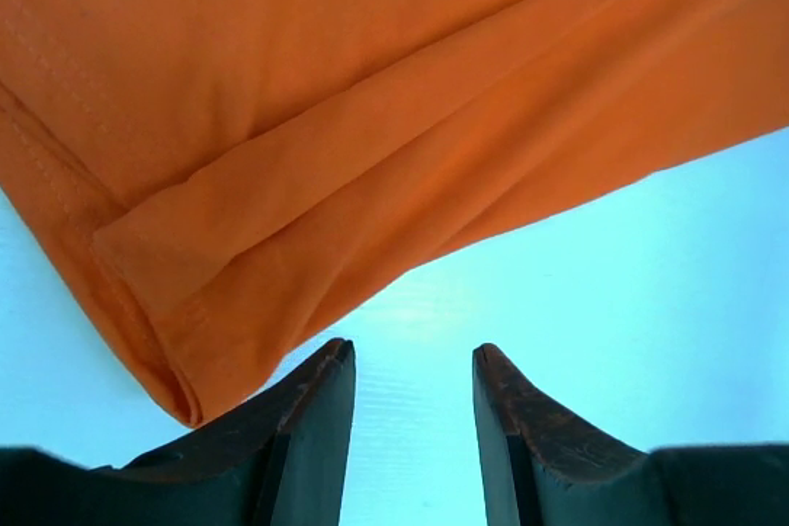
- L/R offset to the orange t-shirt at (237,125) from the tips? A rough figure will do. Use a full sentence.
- Relative to the jaws, the side-to-side position of the orange t-shirt at (237,125) is 62 millimeters to the left.
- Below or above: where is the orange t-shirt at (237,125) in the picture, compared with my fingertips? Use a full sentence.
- In the picture, the orange t-shirt at (237,125) is above the fingertips.
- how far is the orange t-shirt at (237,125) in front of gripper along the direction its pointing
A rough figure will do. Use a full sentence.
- Looking down the gripper's axis, the fingertips are behind the orange t-shirt at (237,125) by 83 millimeters.
